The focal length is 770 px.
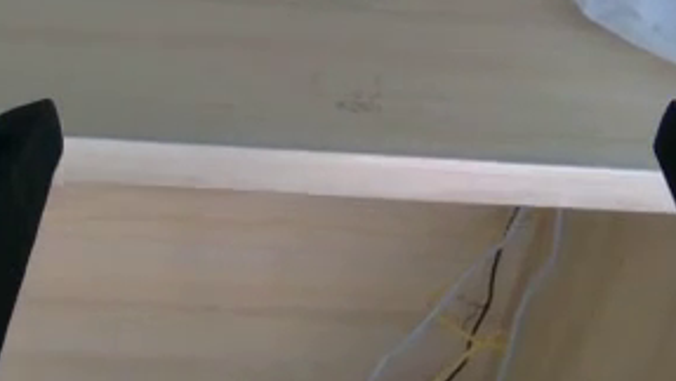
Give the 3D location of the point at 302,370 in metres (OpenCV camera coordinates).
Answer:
(-0.051, 0.243, 1.058)

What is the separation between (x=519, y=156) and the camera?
0.865 feet

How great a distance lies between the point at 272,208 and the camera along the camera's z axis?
86.2 centimetres

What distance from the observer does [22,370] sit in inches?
40.42

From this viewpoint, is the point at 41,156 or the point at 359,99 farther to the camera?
the point at 359,99

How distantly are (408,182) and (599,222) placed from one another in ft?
1.85

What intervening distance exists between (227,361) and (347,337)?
164 millimetres

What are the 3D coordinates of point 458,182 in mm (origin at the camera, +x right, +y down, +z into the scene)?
(39, -3, 259)

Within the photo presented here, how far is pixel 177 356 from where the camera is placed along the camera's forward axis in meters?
1.02

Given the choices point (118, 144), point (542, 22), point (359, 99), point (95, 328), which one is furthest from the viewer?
point (95, 328)

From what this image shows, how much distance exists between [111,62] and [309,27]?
85mm

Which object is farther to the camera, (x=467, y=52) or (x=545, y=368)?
(x=545, y=368)

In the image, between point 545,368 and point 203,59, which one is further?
point 545,368

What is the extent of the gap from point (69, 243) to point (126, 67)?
0.65 m

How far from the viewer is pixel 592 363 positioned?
0.77m

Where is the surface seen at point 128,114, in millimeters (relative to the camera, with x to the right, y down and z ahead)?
(-70, -25, 255)

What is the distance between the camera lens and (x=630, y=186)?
0.27m

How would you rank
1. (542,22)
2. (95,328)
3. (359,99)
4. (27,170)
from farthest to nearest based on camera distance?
(95,328)
(542,22)
(359,99)
(27,170)

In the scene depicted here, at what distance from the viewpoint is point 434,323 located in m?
0.98

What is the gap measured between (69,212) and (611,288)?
1.855ft

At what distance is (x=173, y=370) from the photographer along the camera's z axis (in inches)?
41.07

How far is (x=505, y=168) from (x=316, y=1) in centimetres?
12.9

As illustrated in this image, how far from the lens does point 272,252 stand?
90.7cm
